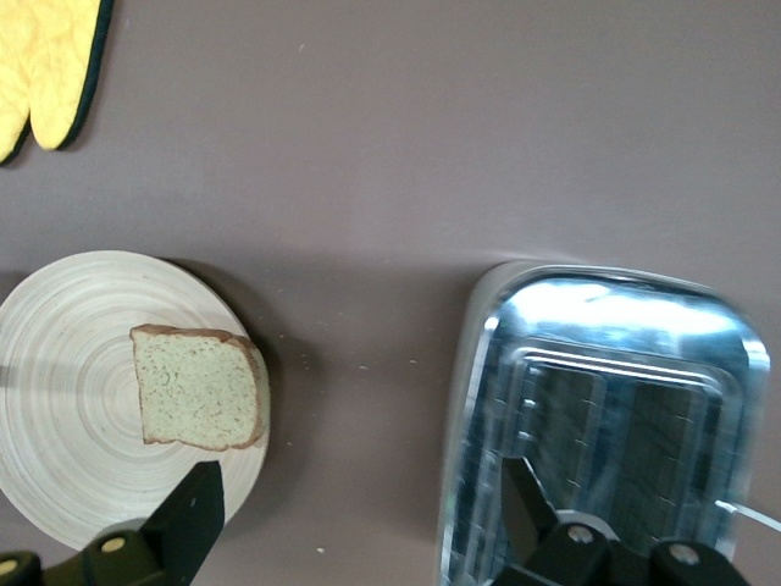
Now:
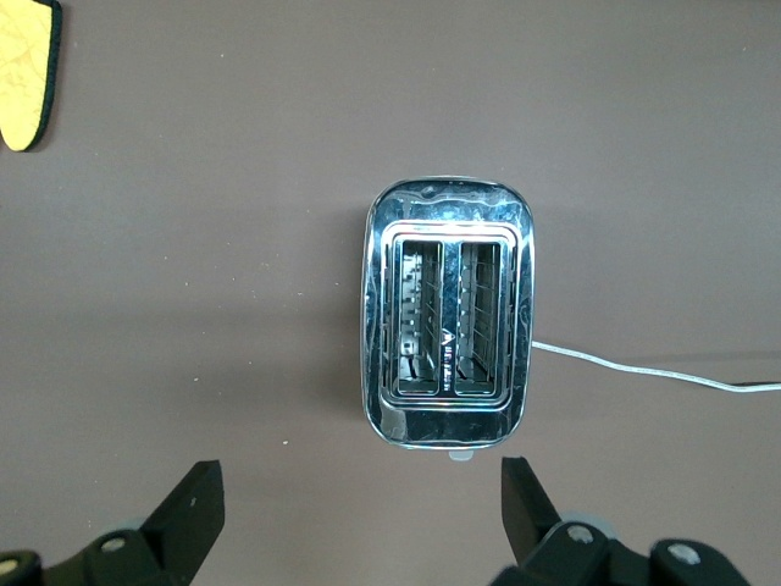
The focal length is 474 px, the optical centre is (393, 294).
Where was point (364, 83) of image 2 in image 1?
[483, 97]
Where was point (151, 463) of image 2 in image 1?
hidden
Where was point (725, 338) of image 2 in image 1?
out of view
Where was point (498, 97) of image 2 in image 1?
[673, 130]
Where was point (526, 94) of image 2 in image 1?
[717, 130]
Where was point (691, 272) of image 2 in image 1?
out of view
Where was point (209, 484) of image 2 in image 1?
on the gripper
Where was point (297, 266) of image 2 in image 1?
[363, 331]
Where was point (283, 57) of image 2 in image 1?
[379, 55]
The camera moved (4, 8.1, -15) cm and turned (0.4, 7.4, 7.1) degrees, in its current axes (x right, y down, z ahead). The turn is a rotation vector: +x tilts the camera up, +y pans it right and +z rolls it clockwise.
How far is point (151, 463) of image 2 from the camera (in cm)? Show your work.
In image 1: hidden, so can't triangulate
Depth by eye ≈ 61.2 cm
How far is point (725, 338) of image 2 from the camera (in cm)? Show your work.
In image 1: out of view, so can't triangulate
Depth by eye ≈ 61.5 cm
